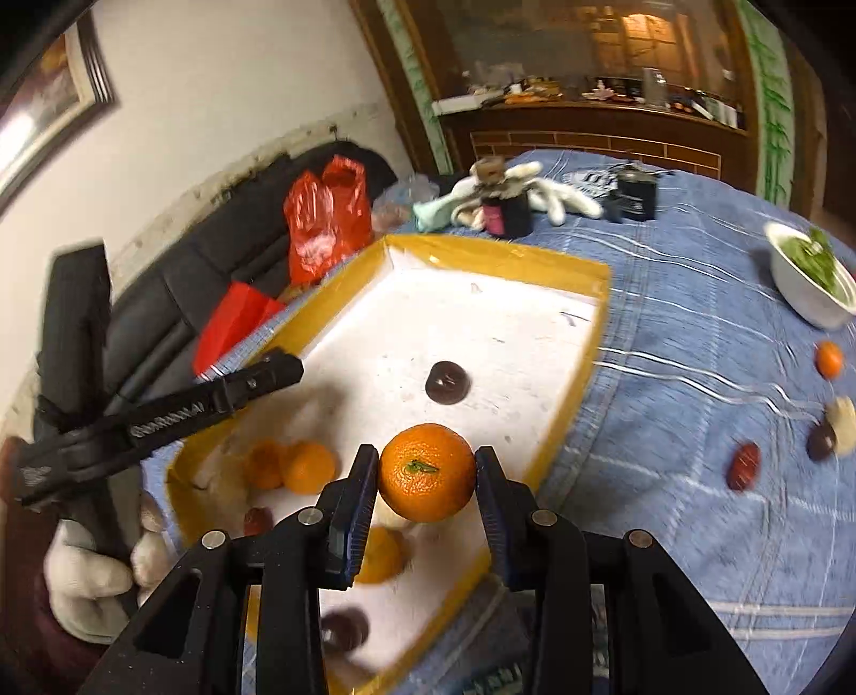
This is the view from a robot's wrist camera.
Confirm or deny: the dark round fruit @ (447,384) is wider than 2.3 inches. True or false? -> False.
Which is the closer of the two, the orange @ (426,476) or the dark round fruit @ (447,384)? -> Looks like the orange.
